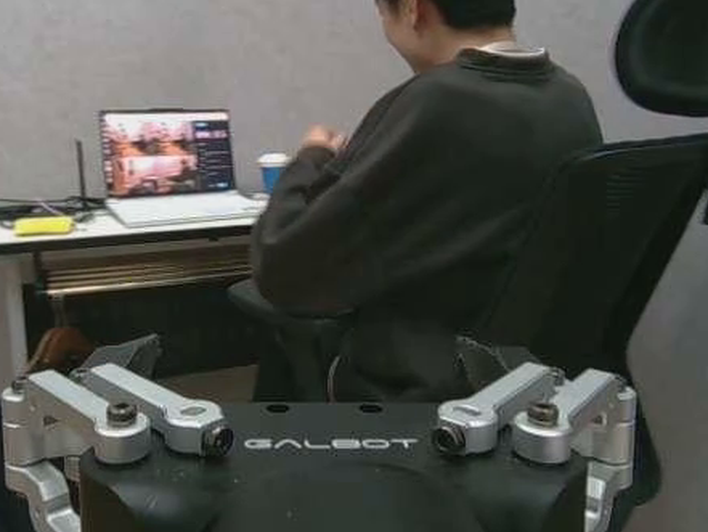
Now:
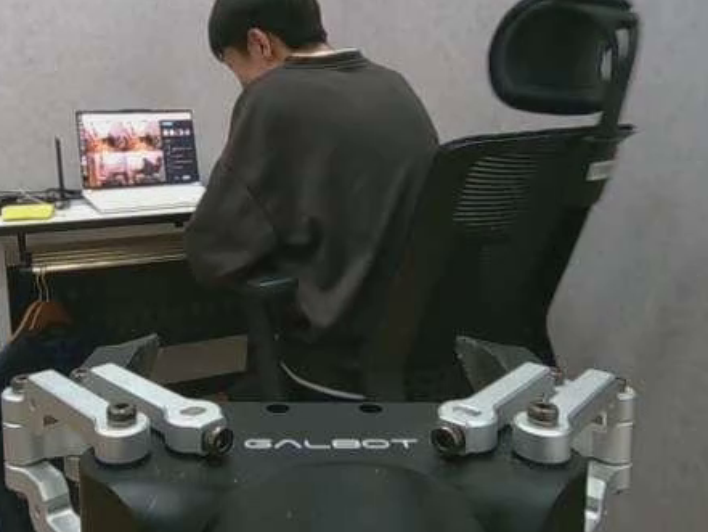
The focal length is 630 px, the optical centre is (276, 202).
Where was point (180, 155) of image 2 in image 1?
[216, 159]
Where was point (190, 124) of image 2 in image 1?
[226, 125]
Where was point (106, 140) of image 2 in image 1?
[136, 143]
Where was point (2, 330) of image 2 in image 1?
[16, 357]
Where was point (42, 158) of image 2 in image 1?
[62, 163]
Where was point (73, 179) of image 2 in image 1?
[95, 186]
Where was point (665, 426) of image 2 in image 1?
out of view
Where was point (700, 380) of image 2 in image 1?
out of view
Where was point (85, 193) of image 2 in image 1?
[110, 203]
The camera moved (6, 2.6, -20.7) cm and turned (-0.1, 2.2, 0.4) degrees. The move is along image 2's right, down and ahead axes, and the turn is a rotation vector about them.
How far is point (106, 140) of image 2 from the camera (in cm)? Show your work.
Match in image 1: (136, 143)
Lens distortion: small
Corrected for the turn = (136, 143) rotated by (0.1, -2.2, -0.4) degrees = (110, 142)
Parallax in x = 110 - 106 = 4 px, too small to triangulate
Estimated depth: about 179.0 cm
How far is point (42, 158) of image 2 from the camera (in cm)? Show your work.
Match in image 1: (62, 163)
Lens distortion: small
Corrected for the turn = (62, 163) rotated by (0.1, -2.2, -0.4) degrees = (34, 163)
Parallax in x = 34 - 42 = -8 px, too small to triangulate
Estimated depth: about 192.5 cm
